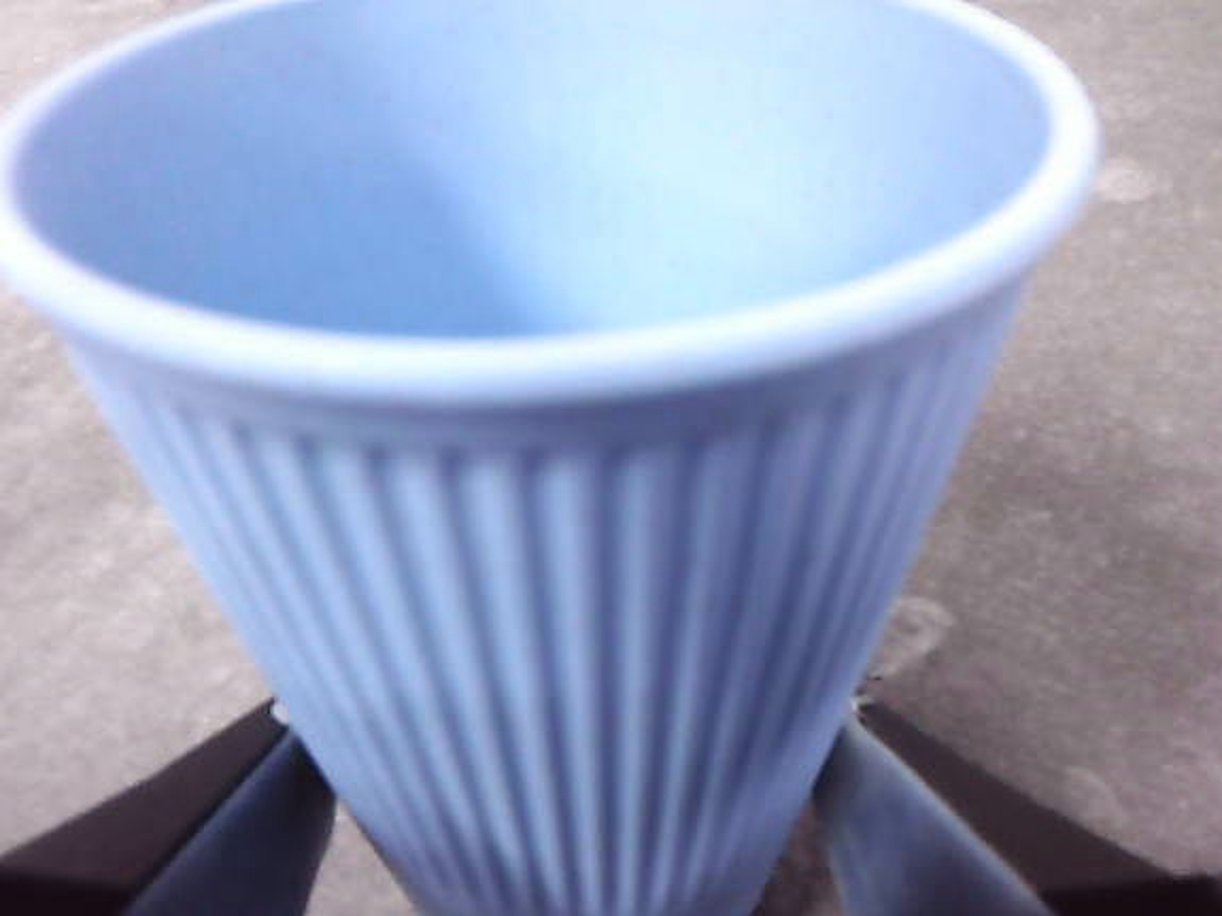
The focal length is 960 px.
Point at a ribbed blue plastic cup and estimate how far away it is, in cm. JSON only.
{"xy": [657, 334], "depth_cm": 5.0}
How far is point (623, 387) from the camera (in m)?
0.049
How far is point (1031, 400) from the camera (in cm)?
19.2
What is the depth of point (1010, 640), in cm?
15.8
